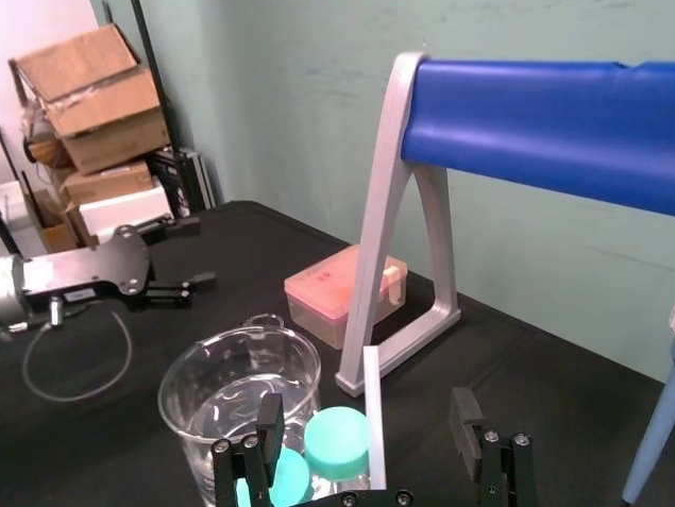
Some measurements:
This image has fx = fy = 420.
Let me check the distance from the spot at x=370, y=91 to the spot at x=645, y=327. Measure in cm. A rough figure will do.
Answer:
64 cm.
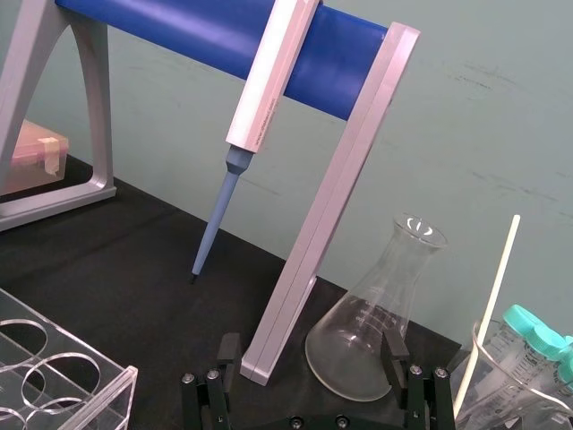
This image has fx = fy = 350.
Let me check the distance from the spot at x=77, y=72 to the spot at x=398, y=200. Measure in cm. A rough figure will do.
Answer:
75 cm.
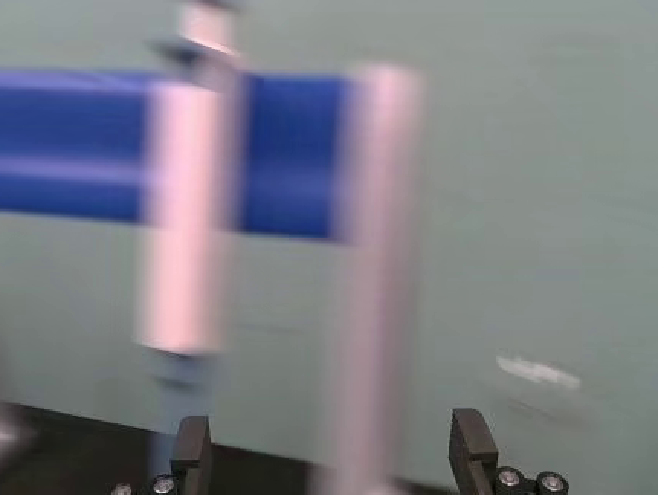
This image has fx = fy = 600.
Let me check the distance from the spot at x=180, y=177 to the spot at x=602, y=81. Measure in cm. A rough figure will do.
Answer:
47 cm.
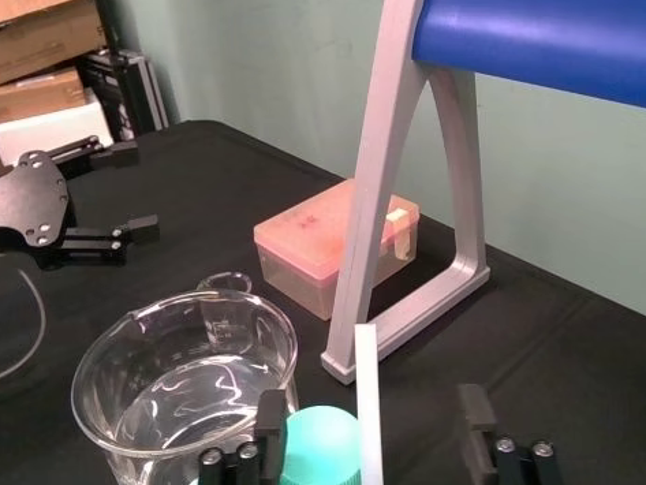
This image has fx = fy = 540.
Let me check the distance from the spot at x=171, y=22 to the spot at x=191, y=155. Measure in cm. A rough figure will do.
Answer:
88 cm.
